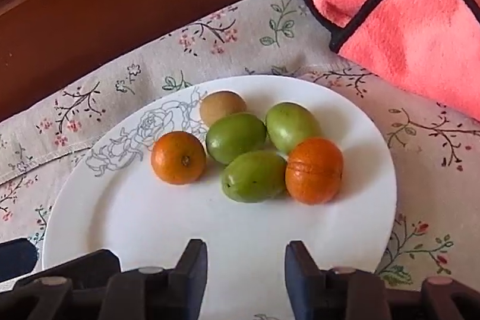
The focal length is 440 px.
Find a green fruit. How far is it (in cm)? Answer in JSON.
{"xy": [252, 177], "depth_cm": 22.1}
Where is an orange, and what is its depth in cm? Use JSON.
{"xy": [315, 163], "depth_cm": 20.8}
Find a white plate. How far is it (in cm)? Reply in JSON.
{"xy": [114, 204], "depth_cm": 26.7}
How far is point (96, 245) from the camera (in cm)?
24.6
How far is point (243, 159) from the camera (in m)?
0.23
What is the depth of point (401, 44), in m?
0.27
